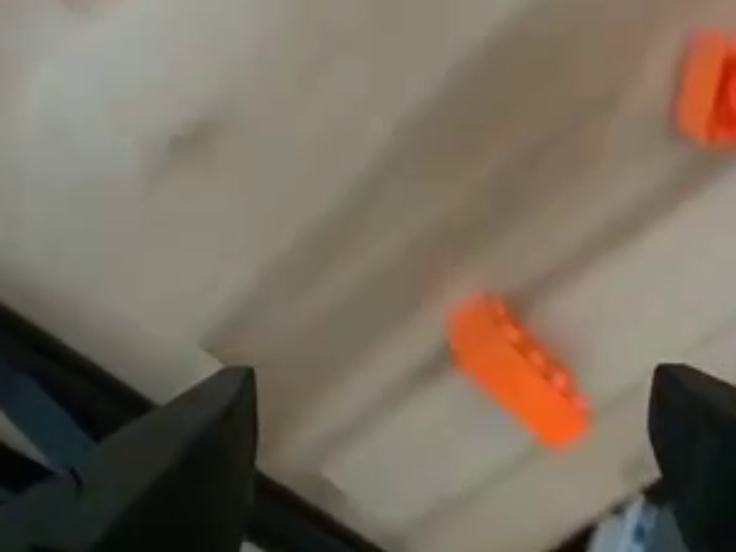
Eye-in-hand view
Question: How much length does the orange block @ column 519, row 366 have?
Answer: ~3.0 inches

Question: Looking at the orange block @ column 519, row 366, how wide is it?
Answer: ~1.2 inches

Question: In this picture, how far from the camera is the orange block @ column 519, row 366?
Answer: ~11.8 inches

